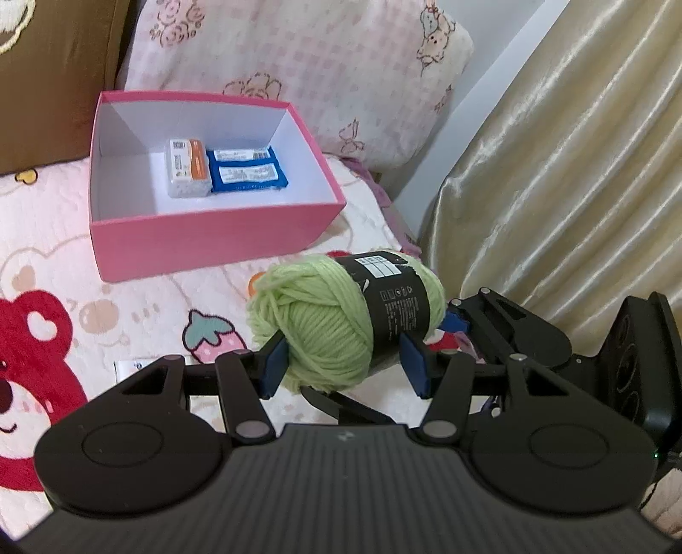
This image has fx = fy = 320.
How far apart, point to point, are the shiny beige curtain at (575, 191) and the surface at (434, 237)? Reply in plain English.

I'd say 38.2 centimetres.

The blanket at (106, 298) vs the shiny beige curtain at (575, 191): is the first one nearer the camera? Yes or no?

yes

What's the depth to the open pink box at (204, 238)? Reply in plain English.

29.8 centimetres or so.

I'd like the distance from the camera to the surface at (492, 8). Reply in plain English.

Close to 57.2 centimetres.

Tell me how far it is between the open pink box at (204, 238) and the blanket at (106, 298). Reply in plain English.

About 13.4 centimetres, straight-line.

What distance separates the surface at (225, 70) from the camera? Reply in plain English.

35.4 centimetres.

